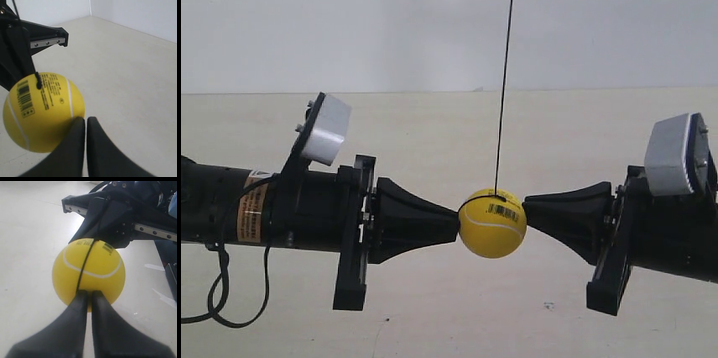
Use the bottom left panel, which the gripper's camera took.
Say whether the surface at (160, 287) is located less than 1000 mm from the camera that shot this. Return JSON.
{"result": true}
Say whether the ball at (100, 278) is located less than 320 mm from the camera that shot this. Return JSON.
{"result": true}
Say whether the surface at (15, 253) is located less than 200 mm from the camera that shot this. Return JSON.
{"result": false}
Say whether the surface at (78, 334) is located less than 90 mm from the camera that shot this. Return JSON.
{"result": true}
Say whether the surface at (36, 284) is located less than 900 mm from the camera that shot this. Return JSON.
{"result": true}
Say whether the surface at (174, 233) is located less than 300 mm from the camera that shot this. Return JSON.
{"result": true}
